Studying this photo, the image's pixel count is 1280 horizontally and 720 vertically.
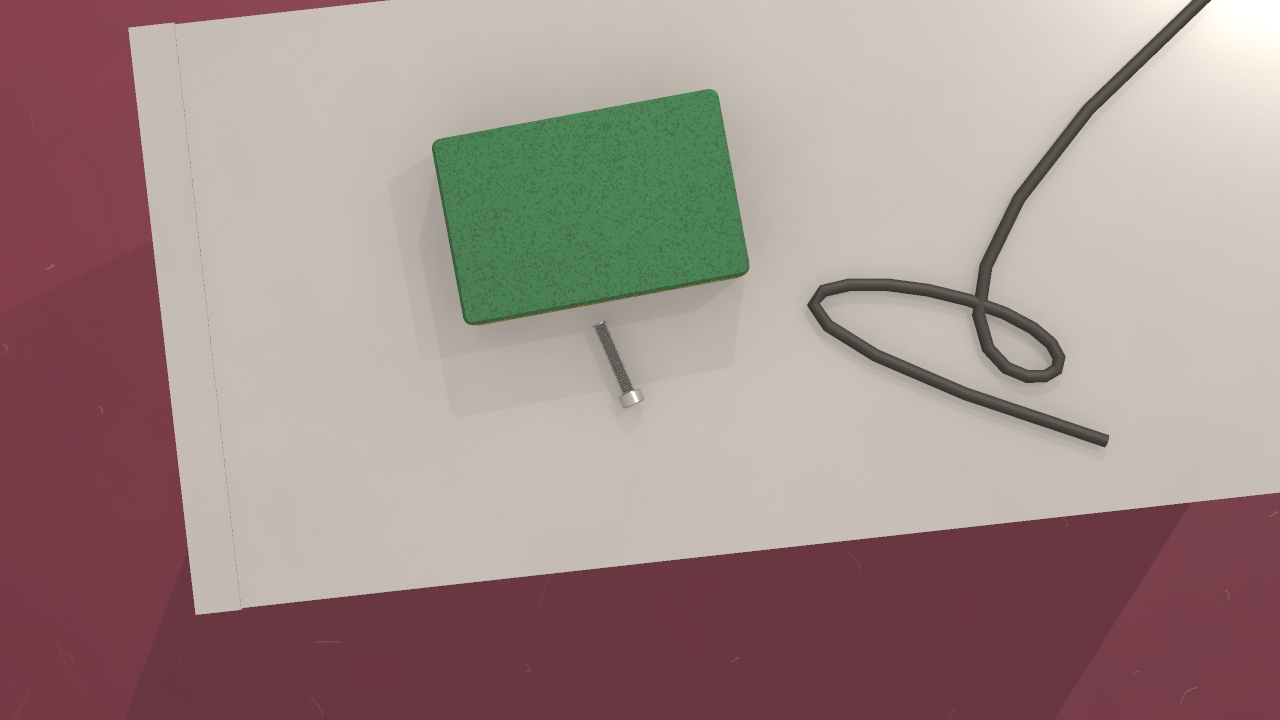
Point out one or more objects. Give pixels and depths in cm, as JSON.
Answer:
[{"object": "sponge", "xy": [590, 207], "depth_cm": 59.9}]

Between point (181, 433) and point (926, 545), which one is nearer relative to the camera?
point (181, 433)

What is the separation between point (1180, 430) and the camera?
0.62m

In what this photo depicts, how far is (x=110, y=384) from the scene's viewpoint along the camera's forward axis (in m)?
1.04

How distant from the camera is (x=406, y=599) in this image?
1.04 meters

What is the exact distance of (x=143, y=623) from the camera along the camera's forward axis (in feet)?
3.43

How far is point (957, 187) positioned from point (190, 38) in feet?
0.84

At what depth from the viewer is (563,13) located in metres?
0.62

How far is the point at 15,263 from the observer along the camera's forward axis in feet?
3.42

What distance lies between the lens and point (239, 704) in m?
1.05

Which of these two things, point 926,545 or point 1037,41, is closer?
point 1037,41

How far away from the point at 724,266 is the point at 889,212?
63 mm

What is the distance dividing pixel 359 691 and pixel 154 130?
0.50m

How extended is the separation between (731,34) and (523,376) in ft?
0.43

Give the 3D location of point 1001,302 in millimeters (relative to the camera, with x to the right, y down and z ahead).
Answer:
(119, -19, 623)

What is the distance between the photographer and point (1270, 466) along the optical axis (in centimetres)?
62.4

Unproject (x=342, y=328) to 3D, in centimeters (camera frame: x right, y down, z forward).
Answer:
(-9.8, -1.0, 62.4)
